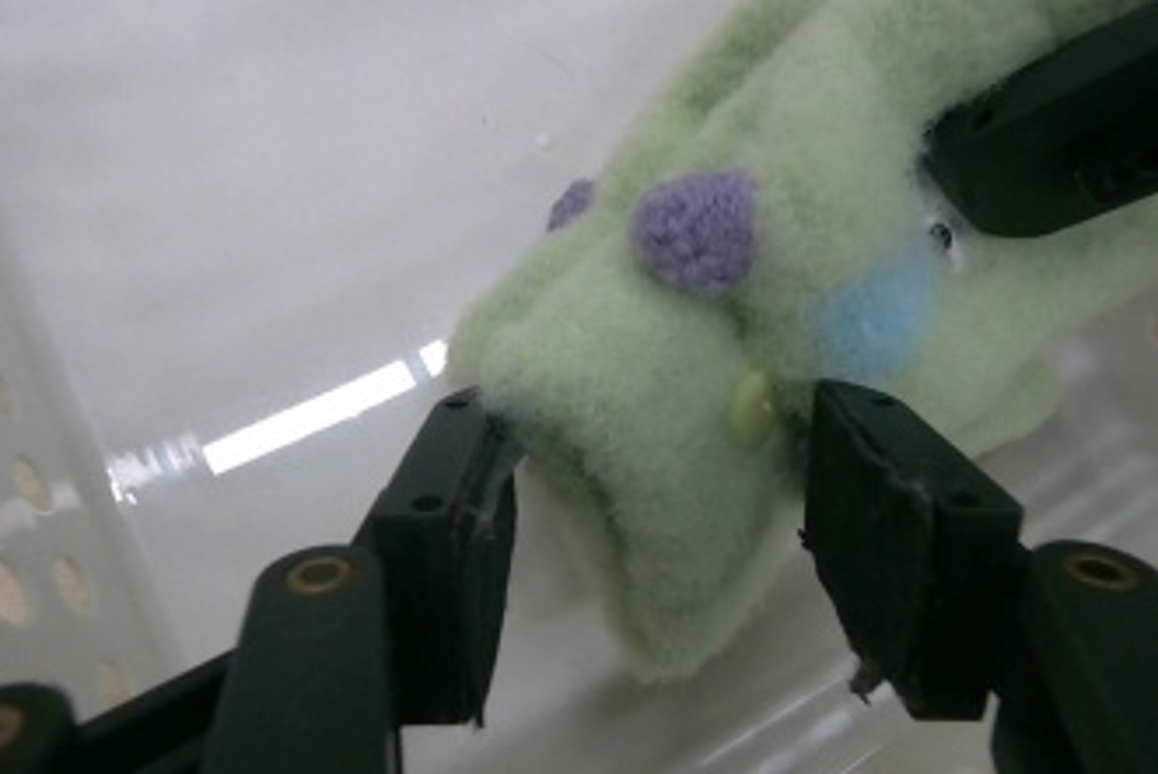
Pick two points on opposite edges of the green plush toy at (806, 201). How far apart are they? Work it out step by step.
True span ≈ 7.2 cm
Endpoints: (701, 55), (985, 451)
Apparent span = √((985 - 701)² + (451 - 55)²) = 487 px
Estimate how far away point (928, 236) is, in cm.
11.1
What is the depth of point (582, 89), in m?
0.161
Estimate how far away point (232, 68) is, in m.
0.144
